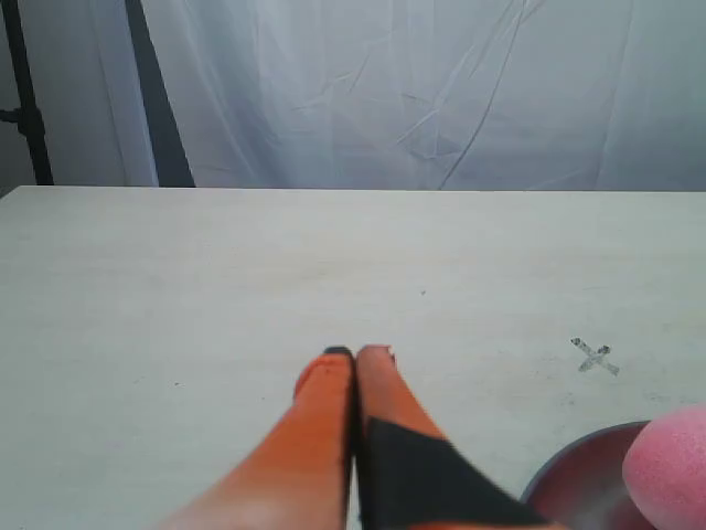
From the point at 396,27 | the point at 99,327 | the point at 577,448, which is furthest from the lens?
the point at 396,27

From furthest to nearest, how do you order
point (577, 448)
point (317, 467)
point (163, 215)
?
point (163, 215)
point (577, 448)
point (317, 467)

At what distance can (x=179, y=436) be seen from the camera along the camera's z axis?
0.348m

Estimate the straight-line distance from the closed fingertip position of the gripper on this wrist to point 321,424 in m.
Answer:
0.037

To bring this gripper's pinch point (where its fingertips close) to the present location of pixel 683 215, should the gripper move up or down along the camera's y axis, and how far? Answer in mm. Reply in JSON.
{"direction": "up", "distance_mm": 61}

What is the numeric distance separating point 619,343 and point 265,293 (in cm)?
29.6

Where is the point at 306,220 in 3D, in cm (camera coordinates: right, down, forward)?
(-5.2, -2.4, 62.1)

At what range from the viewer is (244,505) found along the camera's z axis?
63 mm

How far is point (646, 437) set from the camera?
278 millimetres

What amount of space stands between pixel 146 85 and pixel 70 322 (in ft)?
2.281

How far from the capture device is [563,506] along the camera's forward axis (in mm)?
297

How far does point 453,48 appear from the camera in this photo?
0.747 meters

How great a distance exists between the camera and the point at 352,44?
0.744m

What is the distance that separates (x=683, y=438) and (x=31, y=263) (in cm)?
54.9

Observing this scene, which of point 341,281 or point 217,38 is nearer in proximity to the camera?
point 341,281

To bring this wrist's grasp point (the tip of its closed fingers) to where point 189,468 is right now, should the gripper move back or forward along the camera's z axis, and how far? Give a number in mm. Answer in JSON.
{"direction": "forward", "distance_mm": 206}

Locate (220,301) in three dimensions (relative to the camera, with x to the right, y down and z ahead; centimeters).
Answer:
(-11.5, 5.4, 47.7)

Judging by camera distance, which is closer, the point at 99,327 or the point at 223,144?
the point at 99,327

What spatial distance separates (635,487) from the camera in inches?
10.80

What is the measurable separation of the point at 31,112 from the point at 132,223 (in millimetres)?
433

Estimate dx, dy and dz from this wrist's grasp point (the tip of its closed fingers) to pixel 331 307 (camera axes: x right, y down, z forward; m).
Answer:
(-0.019, 0.026, 0.350)

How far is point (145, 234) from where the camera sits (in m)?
0.587

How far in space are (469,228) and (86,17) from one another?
78.9 centimetres

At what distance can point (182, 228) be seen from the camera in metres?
0.603

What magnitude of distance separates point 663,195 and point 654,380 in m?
0.385

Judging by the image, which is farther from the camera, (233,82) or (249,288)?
(233,82)

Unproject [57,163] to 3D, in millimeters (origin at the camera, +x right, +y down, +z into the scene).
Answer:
(-571, -150, 1069)
